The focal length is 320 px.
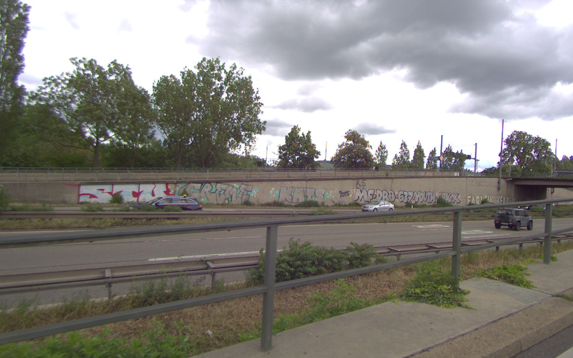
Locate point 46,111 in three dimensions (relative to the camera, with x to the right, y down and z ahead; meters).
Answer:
(-25.65, -6.92, 34.51)

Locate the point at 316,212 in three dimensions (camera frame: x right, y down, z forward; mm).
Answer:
(2214, 2349, 23449)

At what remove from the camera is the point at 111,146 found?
44149 mm

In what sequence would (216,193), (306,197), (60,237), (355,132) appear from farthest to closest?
(355,132), (306,197), (216,193), (60,237)

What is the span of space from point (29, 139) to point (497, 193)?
8085 cm

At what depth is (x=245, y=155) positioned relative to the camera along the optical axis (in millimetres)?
47892

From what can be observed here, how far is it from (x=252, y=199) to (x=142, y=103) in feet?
56.7

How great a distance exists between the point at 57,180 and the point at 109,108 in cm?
1031

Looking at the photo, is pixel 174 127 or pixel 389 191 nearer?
pixel 174 127

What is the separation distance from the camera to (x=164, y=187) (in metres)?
31.9

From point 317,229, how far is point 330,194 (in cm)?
2449

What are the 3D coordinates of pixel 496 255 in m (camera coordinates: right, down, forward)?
(8.44, 2.94, 12.87)

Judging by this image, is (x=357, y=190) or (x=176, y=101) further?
(x=357, y=190)

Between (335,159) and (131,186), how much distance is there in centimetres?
3629

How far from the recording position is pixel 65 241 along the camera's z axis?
12.4 m

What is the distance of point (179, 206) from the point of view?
18769 mm

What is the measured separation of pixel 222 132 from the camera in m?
47.5

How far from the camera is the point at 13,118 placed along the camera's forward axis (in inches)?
1394

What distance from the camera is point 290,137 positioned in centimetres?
5163

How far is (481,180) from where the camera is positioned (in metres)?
65.2

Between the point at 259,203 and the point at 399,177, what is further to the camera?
the point at 399,177

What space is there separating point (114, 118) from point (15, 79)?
12346 mm

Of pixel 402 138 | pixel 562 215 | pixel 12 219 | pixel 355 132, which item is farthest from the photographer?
pixel 402 138
